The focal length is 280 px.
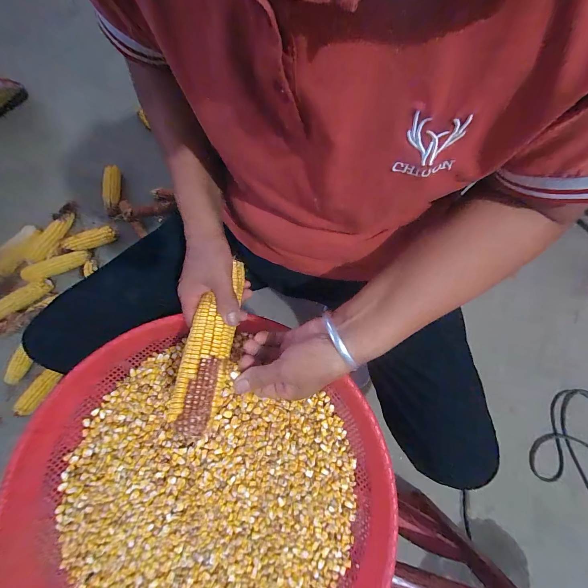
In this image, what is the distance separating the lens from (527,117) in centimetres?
15.4

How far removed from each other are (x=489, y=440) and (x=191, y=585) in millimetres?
443

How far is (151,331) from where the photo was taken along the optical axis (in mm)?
388

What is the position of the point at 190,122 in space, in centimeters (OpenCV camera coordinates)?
(-11.4, -18.9, 31.1)

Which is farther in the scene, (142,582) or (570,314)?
(570,314)

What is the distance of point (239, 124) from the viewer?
0.22 m

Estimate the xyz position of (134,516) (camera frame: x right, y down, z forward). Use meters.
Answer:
(-0.207, 0.288, 0.366)

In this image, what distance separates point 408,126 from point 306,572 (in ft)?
1.66

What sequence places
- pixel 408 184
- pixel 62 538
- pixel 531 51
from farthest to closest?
pixel 62 538 > pixel 408 184 > pixel 531 51

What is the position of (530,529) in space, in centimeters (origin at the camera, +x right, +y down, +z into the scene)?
(59.9, 59.6, 71.6)

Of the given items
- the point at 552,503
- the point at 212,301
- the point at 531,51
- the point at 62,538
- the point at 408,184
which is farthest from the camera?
the point at 552,503

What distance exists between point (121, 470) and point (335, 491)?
0.29 m

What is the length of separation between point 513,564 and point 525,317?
63.4 centimetres

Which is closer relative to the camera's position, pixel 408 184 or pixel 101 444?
pixel 408 184

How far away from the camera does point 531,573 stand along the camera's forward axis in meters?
0.70

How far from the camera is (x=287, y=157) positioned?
0.739ft

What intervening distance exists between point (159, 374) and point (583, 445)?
3.526 feet

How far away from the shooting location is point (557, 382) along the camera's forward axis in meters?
0.79

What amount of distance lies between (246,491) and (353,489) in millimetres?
148

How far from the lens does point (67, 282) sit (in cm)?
83.1

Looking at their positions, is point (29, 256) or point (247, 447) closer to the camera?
point (247, 447)

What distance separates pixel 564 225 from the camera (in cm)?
24.2

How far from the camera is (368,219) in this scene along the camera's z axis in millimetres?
261
